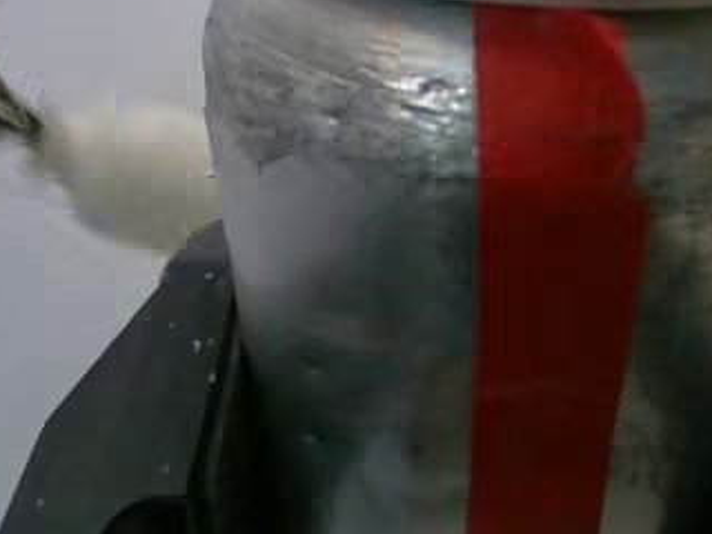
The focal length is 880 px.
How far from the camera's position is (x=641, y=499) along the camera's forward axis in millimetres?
65

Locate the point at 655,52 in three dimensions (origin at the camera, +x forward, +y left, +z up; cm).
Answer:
(5.3, -1.9, 1.3)

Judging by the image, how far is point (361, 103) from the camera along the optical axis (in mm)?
55

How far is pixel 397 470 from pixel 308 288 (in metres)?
0.015

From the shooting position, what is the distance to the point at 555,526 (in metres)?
0.065

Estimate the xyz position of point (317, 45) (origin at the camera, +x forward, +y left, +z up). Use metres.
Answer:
(0.056, 0.003, 0.014)

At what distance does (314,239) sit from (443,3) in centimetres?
1.8

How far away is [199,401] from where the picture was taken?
6.5 cm

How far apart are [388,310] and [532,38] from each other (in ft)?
0.065

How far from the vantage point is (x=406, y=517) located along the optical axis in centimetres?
6.6

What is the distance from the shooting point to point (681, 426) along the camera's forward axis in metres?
0.062

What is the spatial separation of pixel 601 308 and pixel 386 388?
0.051 feet

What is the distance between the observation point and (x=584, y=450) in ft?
0.202

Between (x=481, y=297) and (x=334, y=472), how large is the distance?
0.020 metres

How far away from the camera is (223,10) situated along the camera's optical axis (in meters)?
0.062

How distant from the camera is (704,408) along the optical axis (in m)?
0.062

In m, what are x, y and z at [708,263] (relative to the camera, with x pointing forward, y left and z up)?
(0.056, -0.023, 0.000)
